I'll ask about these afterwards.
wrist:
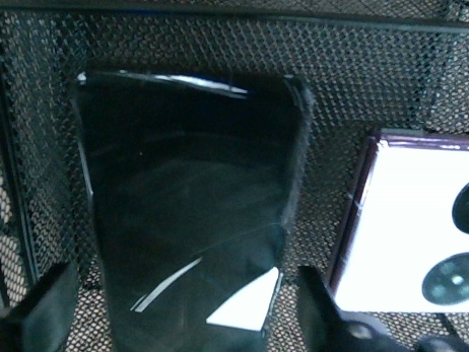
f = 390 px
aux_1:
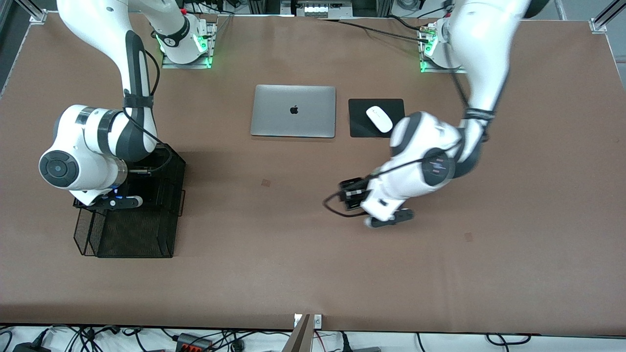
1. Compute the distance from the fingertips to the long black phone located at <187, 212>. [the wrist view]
38 millimetres
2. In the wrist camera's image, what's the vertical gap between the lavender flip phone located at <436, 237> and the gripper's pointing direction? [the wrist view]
18 millimetres up
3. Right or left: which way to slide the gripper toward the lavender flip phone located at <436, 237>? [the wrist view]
right
